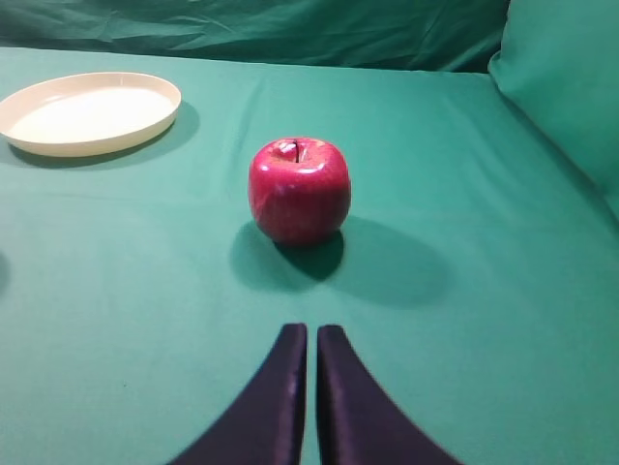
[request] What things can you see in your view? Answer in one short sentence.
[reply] I can see a red apple and a shallow cream-coloured dish on a green surface, with the dark tips of my gripper at the bottom.
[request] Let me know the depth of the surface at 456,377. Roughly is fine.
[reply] Roughly 28 centimeters
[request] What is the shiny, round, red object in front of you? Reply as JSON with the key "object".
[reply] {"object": "apple"}
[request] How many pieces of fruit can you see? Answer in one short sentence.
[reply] I can see one piece of fruit.
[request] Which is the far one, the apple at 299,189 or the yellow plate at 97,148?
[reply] The yellow plate
